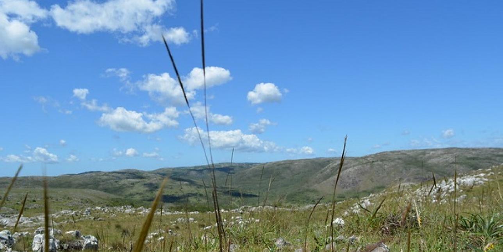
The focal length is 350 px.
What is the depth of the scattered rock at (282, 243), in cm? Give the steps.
Opposite edges: (274, 243), (290, 243)
Actual size ≈ 21.5 cm
Apparent size = 290 − 274 = 16 px
Depth = focal length × actual size / apparent size = 350 × 21.5 / 16 = 470.3 cm
